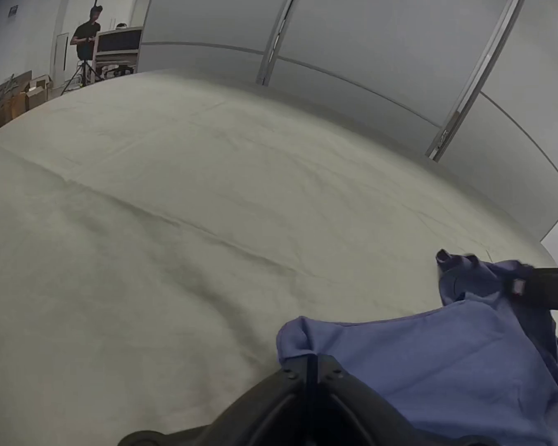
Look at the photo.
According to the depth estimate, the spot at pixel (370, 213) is 26.4 centimetres from the camera.
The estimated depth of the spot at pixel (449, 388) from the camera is 10.0 centimetres.
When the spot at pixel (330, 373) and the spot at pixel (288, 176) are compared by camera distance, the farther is the spot at pixel (288, 176).
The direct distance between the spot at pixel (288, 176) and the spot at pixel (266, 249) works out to 12.2 centimetres.
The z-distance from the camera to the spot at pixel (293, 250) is 18.8 centimetres.
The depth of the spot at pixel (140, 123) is 30.6 centimetres.
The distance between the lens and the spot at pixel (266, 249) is 18.3 centimetres.
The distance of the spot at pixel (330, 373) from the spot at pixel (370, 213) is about 21.8 centimetres.
